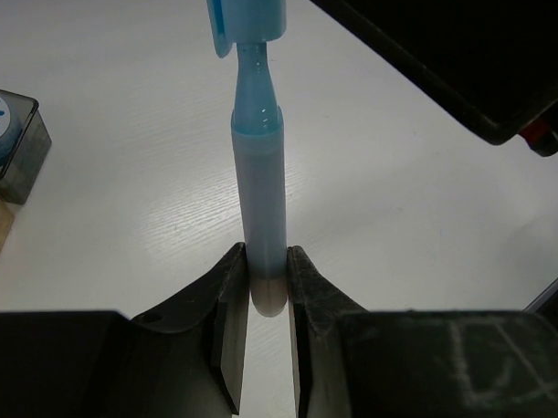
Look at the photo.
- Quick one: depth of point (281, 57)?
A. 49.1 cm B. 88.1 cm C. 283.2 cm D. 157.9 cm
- A. 49.1 cm
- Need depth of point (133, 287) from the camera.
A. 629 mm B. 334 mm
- B. 334 mm
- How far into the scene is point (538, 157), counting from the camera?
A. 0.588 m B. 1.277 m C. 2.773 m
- A. 0.588 m
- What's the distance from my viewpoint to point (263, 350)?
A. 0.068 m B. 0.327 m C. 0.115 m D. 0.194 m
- C. 0.115 m
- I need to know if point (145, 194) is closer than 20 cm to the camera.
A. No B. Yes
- A. No
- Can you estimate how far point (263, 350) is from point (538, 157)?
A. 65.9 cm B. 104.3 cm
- A. 65.9 cm
